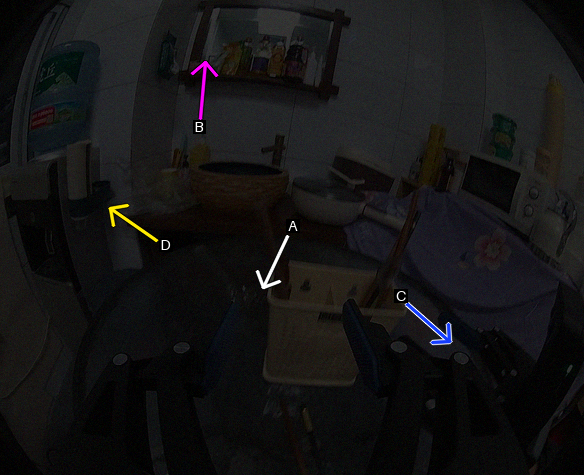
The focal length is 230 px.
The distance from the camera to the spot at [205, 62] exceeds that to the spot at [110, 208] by 6.3 inches.
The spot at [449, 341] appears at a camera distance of 14.0 inches.
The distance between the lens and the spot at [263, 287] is 17.9 inches.
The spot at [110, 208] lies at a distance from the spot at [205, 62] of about 31.1 inches.
